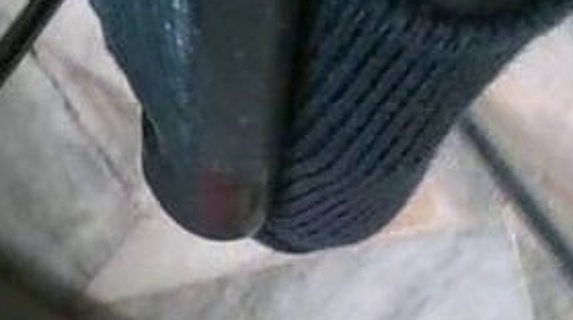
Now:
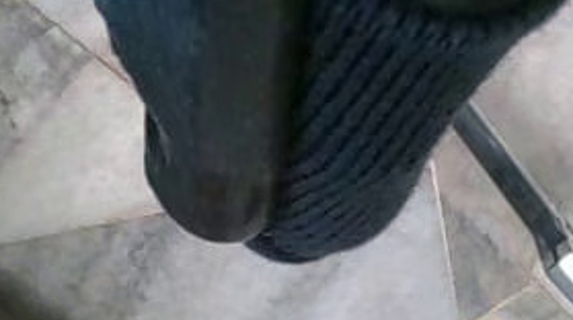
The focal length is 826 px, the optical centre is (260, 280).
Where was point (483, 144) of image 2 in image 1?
[554, 244]
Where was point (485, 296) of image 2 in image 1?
[562, 319]
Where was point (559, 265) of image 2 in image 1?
out of view
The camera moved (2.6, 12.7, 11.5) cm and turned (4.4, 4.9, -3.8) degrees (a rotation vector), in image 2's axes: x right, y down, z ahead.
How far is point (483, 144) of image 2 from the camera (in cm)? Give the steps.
Match in image 1: (554, 244)
Lens distortion: small
Without the rotation = (554, 244) rotated by (-4.4, -4.9, 3.8) degrees = (476, 324)
Disparity in y = 324 - 144 = 180 px
Pixels from centre = 324 - 280 = 44 px
Depth = (focal length * move down - pixels from centre * move ahead) / disparity = (826 * 12.7 - 44 * 11.5) / 180 = (10490.2 - 506) / 180 = 9984.2 / 180 = 55.5 cm
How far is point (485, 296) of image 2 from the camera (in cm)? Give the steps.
Match in image 1: (562, 319)
Lens distortion: small
Without the rotation = (562, 319) rotated by (-4.4, -4.9, 3.8) degrees = (481, 398)
Disparity in y = 398 - 296 = 102 px
Pixels from centre = 398 - 280 = 118 px
Depth = (focal length * move down - pixels from centre * move ahead) / disparity = (826 * 12.7 - 118 * 11.5) / 102 = (10490.2 - 1357) / 102 = 9133.2 / 102 = 89.5 cm
